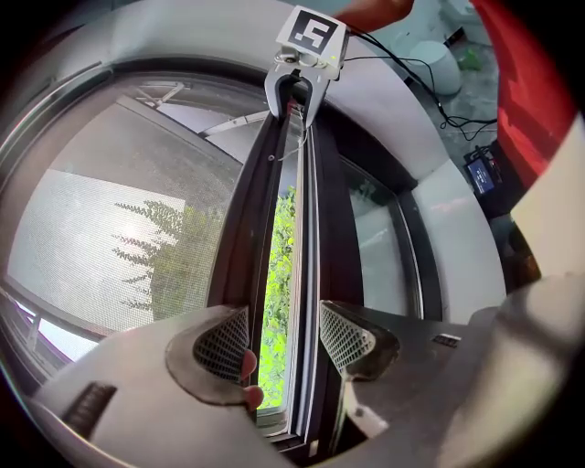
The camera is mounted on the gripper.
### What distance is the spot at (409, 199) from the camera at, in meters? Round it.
0.61m

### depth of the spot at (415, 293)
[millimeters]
474mm

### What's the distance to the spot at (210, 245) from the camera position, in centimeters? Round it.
42cm

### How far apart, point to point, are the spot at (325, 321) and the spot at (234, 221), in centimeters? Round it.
12cm

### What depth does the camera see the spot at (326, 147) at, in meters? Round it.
0.27m

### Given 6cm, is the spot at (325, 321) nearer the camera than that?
no

